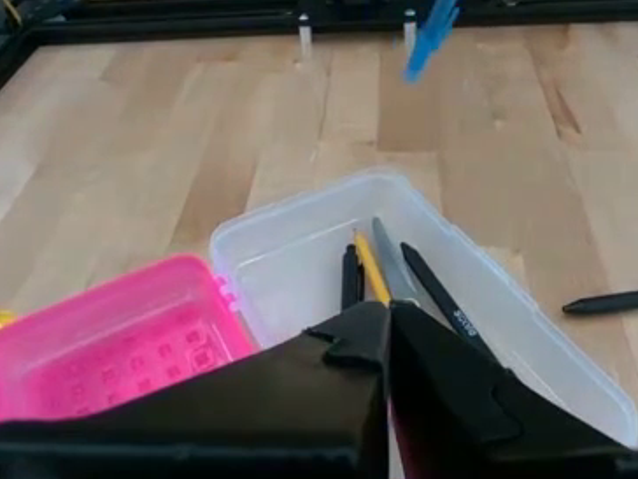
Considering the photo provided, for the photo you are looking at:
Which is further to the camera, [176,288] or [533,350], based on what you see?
[176,288]

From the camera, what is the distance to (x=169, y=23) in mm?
610

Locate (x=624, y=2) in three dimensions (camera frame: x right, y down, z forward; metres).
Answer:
(0.300, -0.233, 0.550)

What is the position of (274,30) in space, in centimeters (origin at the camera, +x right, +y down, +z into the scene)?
(-4.8, -22.1, 59.7)

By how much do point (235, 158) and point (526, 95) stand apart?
25.2 cm

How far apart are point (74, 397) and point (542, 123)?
1.265ft

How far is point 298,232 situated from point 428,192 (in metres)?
0.104

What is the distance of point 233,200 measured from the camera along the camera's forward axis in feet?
1.374

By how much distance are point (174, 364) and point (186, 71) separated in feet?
1.136

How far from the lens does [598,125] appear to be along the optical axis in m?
0.442

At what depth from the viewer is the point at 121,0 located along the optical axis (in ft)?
2.188

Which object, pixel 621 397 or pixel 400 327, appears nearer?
pixel 400 327

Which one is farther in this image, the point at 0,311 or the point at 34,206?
the point at 34,206

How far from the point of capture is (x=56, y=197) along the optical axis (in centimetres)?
44.0

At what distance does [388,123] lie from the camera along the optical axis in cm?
47.0

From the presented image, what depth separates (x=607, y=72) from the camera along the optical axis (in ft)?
1.619

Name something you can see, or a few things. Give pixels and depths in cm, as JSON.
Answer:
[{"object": "lid", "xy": [102, 357], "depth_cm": 32.1}]

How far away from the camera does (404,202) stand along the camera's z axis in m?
0.363
